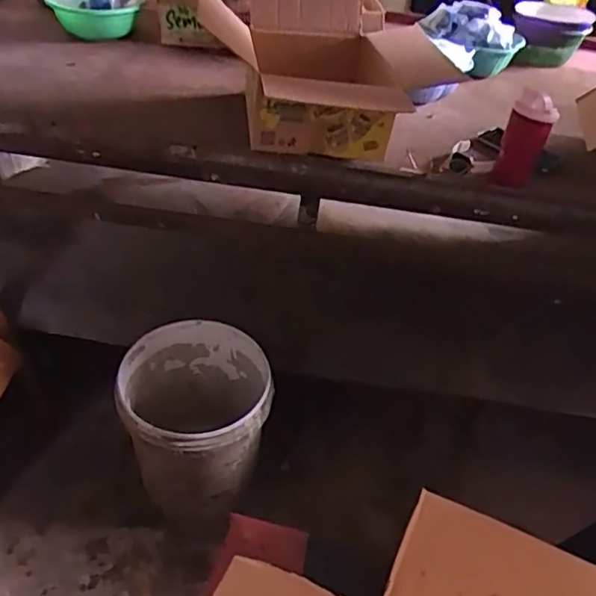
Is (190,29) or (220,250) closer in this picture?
(220,250)

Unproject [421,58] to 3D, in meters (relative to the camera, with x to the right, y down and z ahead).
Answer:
(0.274, -0.531, 1.299)

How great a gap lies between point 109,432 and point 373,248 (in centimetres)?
70.5

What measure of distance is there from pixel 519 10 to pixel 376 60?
2.076 feet

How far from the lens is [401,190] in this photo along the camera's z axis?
3.461 feet

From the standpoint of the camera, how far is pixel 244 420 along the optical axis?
1.08 meters

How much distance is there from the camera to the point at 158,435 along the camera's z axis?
107.1cm

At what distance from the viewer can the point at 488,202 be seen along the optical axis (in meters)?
1.09

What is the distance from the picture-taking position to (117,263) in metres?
1.22

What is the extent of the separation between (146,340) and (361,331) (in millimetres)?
461

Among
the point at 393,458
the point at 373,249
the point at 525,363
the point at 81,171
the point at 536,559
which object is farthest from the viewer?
the point at 81,171

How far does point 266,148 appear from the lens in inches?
39.04

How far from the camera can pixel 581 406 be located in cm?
130.9

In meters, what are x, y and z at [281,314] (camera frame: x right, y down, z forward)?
(-0.034, 0.036, 1.250)

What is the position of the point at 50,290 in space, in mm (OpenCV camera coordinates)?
(-532, -17, 1258)

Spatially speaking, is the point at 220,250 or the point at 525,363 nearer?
the point at 220,250

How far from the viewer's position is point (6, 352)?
4.040 ft

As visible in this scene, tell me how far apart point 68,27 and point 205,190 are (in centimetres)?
59.7

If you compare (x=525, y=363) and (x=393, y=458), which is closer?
(x=525, y=363)

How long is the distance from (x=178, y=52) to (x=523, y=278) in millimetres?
964

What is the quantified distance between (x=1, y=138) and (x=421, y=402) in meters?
1.07

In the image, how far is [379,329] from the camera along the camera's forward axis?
4.178ft

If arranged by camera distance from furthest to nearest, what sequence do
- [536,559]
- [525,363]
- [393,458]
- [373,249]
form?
[393,458] → [525,363] → [373,249] → [536,559]
